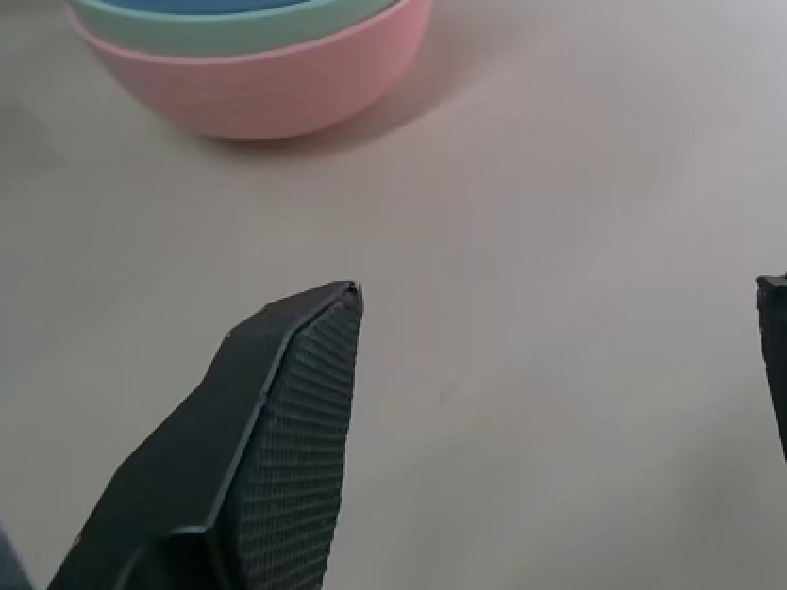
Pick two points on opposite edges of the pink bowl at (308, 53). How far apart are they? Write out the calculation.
Actual size ≈ 10.6 cm
Endpoints: (121, 83), (423, 35)
Size in the image = √((423 - 121)² + (83 - 35)²) = 306 px
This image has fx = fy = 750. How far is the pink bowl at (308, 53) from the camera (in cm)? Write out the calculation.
Depth = focal length × actual size / size in the image = 750 × 10.6 / 306 = 26.0 cm
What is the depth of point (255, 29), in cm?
22.9
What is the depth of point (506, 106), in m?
0.289
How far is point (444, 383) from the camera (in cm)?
19.5
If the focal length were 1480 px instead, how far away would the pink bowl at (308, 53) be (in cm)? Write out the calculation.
Depth = focal length × actual size / size in the image = 1480 × 10.6 / 306 = 51.3 cm
